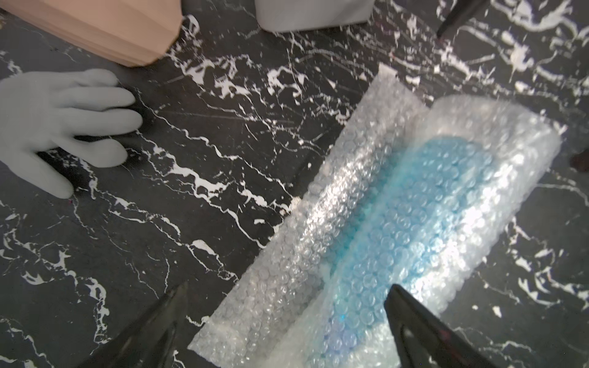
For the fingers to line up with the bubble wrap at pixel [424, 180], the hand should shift 0.108 meters right.
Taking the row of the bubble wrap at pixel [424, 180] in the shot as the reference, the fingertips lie below it.
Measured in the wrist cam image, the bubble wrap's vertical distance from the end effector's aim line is 0.014 meters up.
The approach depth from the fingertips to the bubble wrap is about 0.082 meters.
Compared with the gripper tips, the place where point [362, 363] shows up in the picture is lower.
